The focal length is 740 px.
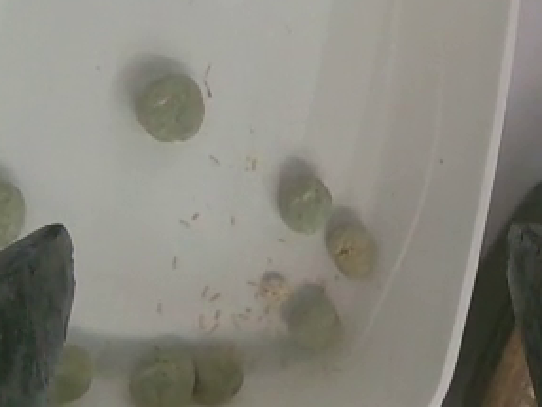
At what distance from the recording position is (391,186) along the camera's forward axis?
449 mm

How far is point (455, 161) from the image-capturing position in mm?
413

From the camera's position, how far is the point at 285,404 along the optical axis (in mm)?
421

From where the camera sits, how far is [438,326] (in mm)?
404

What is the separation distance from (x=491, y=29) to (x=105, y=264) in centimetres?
24.4

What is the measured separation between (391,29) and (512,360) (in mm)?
211

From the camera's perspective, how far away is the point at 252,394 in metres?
0.418

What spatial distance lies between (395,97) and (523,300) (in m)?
0.324

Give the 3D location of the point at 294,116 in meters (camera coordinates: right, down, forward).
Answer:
(0.014, -0.050, 0.422)

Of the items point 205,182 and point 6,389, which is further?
point 205,182

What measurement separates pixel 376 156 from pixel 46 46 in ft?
0.671

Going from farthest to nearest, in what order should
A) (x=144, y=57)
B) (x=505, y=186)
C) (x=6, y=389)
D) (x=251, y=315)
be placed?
(x=505, y=186)
(x=251, y=315)
(x=144, y=57)
(x=6, y=389)

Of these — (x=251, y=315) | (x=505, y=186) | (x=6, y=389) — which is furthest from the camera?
(x=505, y=186)

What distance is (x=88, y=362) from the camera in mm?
367

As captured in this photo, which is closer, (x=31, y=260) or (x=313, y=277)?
(x=31, y=260)

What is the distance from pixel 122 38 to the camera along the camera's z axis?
1.206 ft

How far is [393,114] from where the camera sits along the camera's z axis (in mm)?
451

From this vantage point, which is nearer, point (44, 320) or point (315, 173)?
point (44, 320)

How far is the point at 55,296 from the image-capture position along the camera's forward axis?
0.464 feet

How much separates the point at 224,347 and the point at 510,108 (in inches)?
10.32

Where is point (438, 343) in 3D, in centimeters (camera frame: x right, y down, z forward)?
(9.1, 7.5, 40.1)

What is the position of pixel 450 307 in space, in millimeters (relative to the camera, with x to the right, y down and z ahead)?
(97, 56, 400)

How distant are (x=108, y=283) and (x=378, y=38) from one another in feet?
0.703
